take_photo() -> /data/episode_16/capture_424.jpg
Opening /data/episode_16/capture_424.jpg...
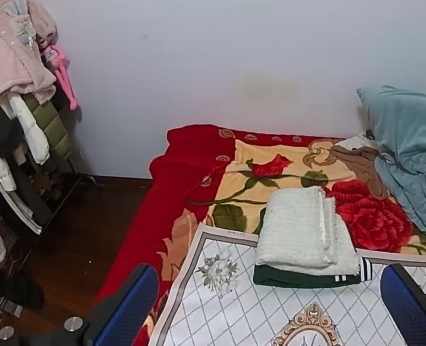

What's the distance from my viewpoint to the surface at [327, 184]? about 1135 millimetres
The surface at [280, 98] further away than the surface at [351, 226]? yes
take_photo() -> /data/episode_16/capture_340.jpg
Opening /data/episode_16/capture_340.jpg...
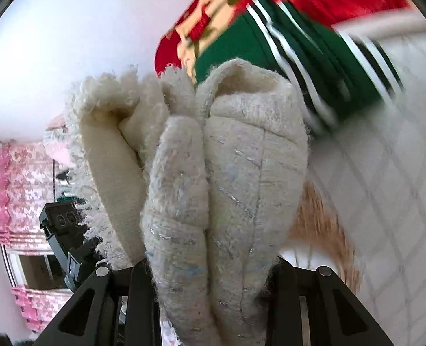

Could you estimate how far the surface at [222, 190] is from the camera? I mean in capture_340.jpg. about 73 millimetres
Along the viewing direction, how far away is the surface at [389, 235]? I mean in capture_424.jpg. about 857 millimetres
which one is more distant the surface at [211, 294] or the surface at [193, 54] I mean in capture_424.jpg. the surface at [193, 54]
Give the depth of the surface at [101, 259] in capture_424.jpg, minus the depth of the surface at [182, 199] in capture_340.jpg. 1449 millimetres
